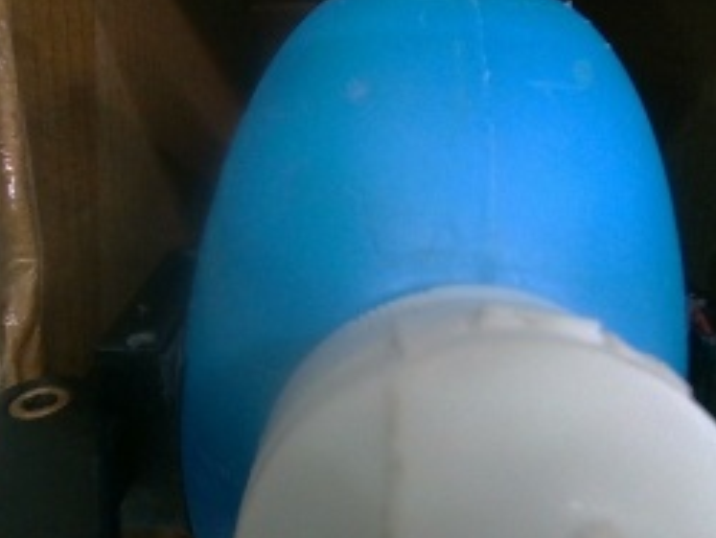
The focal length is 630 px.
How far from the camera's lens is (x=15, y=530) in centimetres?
5.6

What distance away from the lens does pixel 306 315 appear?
0.072 metres

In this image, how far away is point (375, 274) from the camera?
7.0 cm

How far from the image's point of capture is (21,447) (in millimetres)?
64

